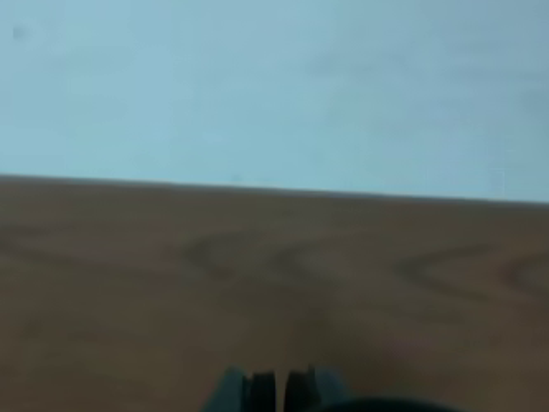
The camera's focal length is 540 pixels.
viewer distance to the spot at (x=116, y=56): 49.8 centimetres
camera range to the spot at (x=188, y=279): 48.0 centimetres
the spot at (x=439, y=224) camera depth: 53.0 centimetres
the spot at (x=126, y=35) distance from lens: 48.4 centimetres
